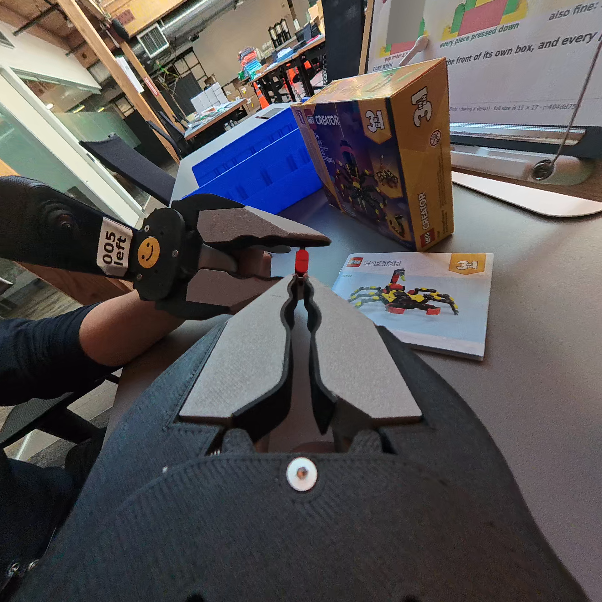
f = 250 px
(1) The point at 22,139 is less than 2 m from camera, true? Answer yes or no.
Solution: no
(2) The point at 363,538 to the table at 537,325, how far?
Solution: ~0.197 m
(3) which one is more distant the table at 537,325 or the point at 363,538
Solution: the table at 537,325
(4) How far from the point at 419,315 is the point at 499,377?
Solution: ~0.066 m
